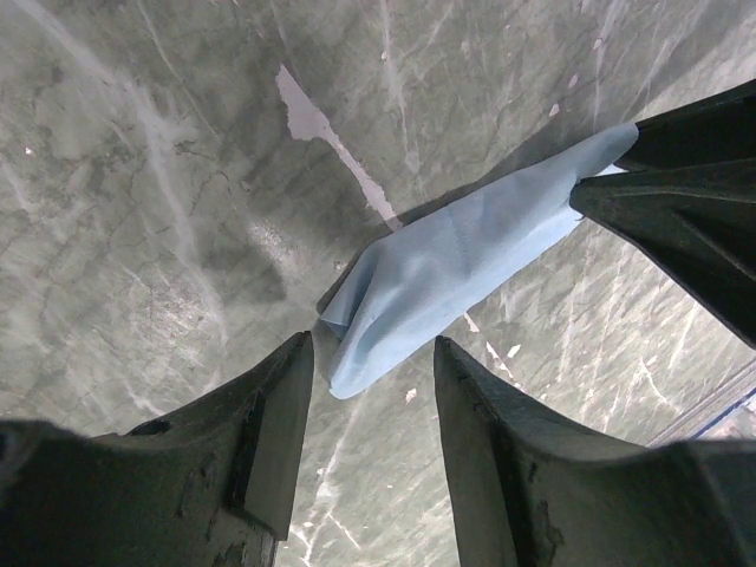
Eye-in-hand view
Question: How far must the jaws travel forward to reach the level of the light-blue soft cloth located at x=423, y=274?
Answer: approx. 1.0 inches

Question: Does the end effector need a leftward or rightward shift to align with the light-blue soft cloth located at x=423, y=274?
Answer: right

